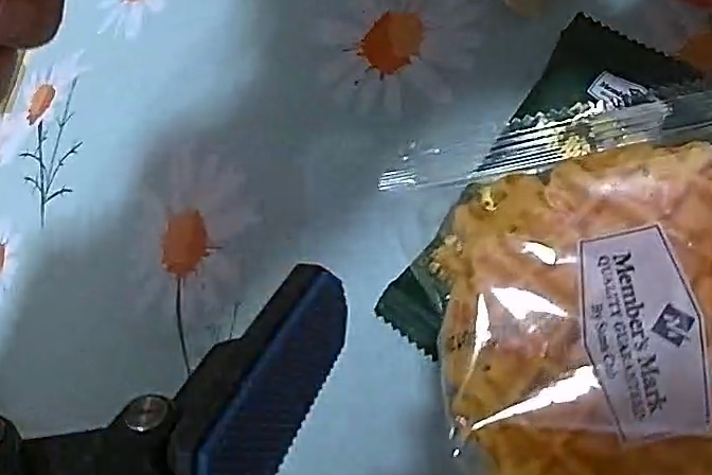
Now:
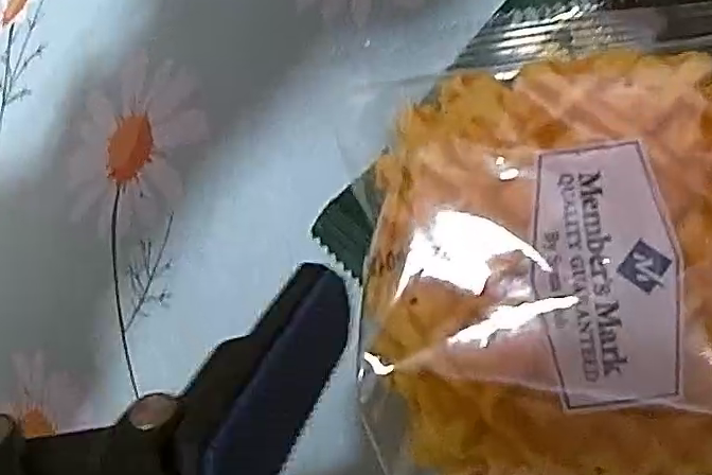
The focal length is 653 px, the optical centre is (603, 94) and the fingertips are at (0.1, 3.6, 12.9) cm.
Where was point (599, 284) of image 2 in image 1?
[638, 342]
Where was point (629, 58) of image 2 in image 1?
[644, 152]
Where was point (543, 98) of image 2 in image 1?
[575, 192]
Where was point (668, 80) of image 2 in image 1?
[677, 168]
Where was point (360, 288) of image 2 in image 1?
[432, 358]
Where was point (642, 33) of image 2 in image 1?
[651, 124]
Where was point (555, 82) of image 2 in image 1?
[585, 178]
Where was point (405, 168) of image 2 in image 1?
[466, 259]
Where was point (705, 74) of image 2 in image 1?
[707, 161]
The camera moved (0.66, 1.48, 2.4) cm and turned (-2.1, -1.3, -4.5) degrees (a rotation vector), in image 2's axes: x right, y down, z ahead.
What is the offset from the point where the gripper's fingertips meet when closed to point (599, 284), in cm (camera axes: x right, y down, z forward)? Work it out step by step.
Same point in image 1: (638, 342)
Lens distortion: small
With the camera's turn undone = (638, 342) rotated by (2.1, 1.3, 4.5) degrees = (634, 318)
Shift in x = 634 - 599 = 35 px
Pixels from centre = 634 - 603 = 31 px
Depth = (focal length · move right - pixels from centre · move ahead) / shift = (653 · 0.66 - 31 · 2.4) / 35 = (430.98 - 74.4) / 35 = 356.58 / 35 = 10.2 cm
Right of the camera = (x - centre x) · depth / focal length = (599 - 603) · 10.2 / 653 = -0.1 cm
Down from the camera = (y - centre y) · depth / focal length = (284 - 94) · 10.2 / 653 = 3.0 cm
Offset = (right, down, depth) - fingertips = (-0.1, 3.0, 10.2) - (0.1, 3.6, 12.9) = (-0.2, -0.6, -2.7) cm
Would the fingertips close on that exact spot? maybe
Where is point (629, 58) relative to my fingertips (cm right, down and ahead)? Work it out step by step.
Same point in image 1: (644, 152)
Lens distortion: small
With the camera's turn undone = (644, 152) rotated by (2.1, 1.3, 4.5) degrees = (655, 132)
Shift in y = 132 - 58 = 74 px
Pixels from centre = 132 - 94 = 38 px
Depth = (focal length · move down - pixels from centre · move ahead) / shift = (653 · 1.48 - 38 · 2.4) / 74 = (966.44 - 91.2) / 74 = 875.24 / 74 = 11.8 cm
Right of the camera = (x - centre x) · depth / focal length = (629 - 603) · 11.8 / 653 = 0.5 cm
Down from the camera = (y - centre y) · depth / focal length = (58 - 94) · 11.8 / 653 = -0.7 cm
Offset = (right, down, depth) - fingertips = (0.5, -0.7, 11.8) - (0.1, 3.6, 12.9) = (0.4, -4.3, -1.1) cm
Would the fingertips close on that exact spot? no
